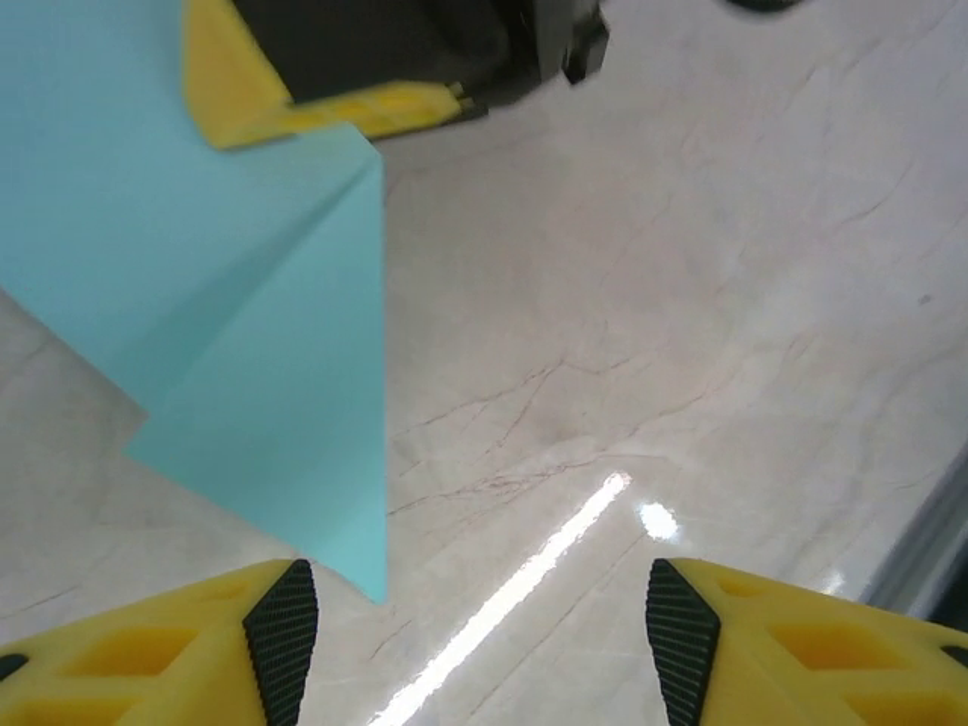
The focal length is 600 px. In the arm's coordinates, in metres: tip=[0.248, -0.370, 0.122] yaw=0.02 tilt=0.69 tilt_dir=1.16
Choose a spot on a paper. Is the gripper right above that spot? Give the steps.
Paper: at (214, 279)
Spot straight below the gripper: (376, 526)
Error right in the picture ≈ -0.049 m
Error up in the picture ≈ 0.068 m
Picture right, in the arm's axes = (cos(yaw), sin(yaw)) = (cos(0.02), sin(0.02)) = (1.000, 0.020)
Picture up, in the arm's axes = (-sin(yaw), cos(yaw)) = (-0.020, 1.000)
Move = error right · picture right + error up · picture up = -0.049 · (1.000, 0.020) + 0.068 · (-0.020, 1.000) = (-0.050, 0.067) m
Target = tip + move = (0.248, -0.370) + (-0.050, 0.067) = (0.198, -0.303) m
Length of the move = √((-0.050)² + 0.067²) = 0.084 m
Lined up (within 0.02 m)? 0.084 ≥ 0.02, so no
